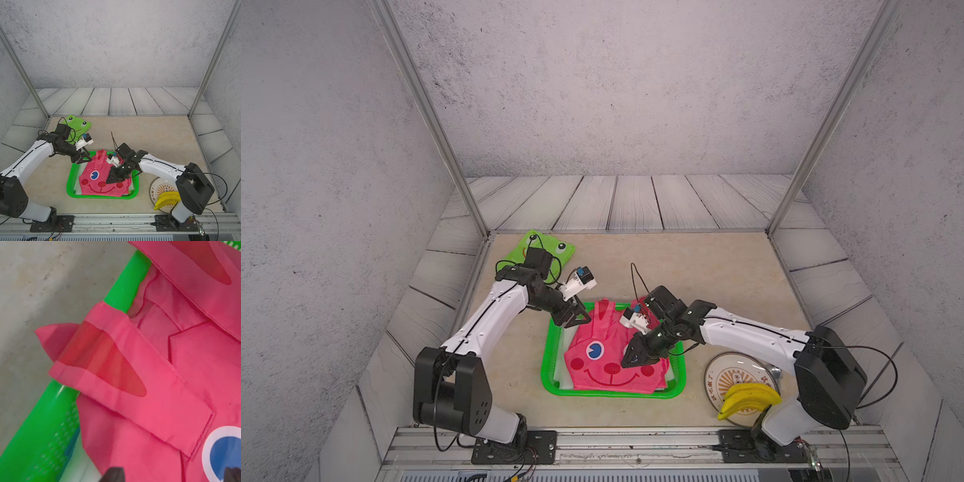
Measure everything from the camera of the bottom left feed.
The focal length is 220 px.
The basket at <21, 474> — depth in millimetres? Format: JSON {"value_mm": 157}
The raincoat at <220, 385> or pixel <90, 334>: which one is farther away from the camera? Format: JSON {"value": "raincoat at <220, 385>"}
Check whether pixel <110, 315> lies at a greater depth than pixel <202, 375>. Format: JSON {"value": false}
Can you tell how far pixel <85, 324> is from the camera in millimetres? Format: JSON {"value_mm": 148}
Estimate the distance from the camera to pixel <164, 466>. [millimetres] Format: JSON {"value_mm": 153}
I'd like to know the distance between the raincoat at <220, 385> and the basket at <21, 474>. [millimetres] Format: JSON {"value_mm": 149}
